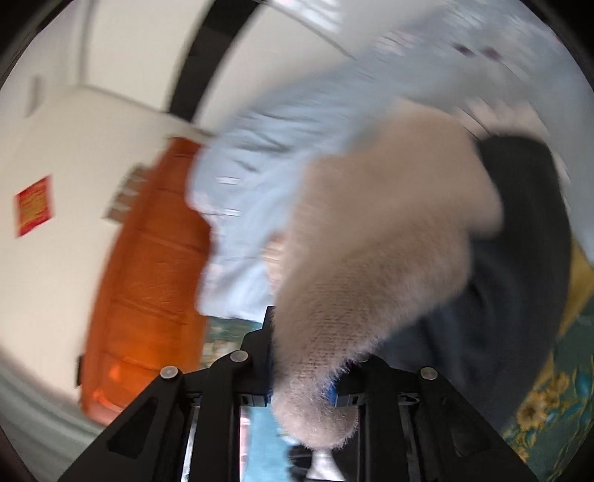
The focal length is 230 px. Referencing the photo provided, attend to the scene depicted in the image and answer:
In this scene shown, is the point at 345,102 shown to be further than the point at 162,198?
No

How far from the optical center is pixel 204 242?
3.697 ft

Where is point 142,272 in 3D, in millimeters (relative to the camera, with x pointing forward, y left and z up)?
(916, 743, -80)

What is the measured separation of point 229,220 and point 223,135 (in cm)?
34.2

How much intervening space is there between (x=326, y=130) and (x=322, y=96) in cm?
16.9

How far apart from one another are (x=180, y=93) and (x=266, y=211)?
128.3 centimetres

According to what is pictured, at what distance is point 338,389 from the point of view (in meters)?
0.065

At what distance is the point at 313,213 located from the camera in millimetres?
133

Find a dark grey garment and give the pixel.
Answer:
(520, 267)

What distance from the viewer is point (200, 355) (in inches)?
38.69

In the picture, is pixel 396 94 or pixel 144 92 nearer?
pixel 396 94

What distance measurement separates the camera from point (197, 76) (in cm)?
98.8

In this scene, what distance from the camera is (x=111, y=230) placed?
0.967 meters

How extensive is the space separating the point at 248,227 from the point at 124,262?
0.723 metres

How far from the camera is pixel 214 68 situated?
3.090ft

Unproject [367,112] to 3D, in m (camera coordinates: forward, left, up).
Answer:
(0.475, -0.179, 0.363)

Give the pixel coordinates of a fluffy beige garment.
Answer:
(375, 237)

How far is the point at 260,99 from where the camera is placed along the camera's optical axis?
3.762ft

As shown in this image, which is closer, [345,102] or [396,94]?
[396,94]
